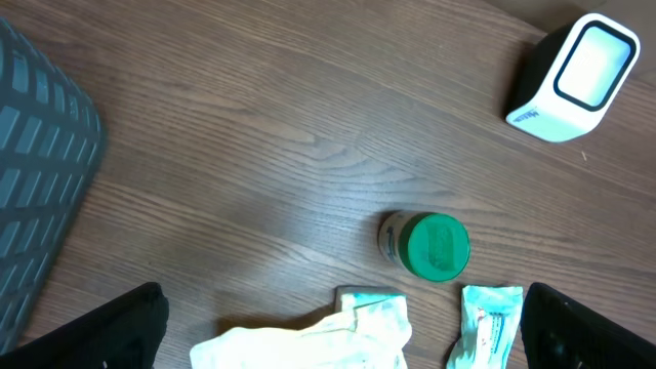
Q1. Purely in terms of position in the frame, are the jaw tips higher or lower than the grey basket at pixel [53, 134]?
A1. lower

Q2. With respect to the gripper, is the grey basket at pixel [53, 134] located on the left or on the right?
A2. left

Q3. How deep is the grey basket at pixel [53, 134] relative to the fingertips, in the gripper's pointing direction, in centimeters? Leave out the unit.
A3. 14.8

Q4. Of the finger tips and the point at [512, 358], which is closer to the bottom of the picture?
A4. the point at [512, 358]

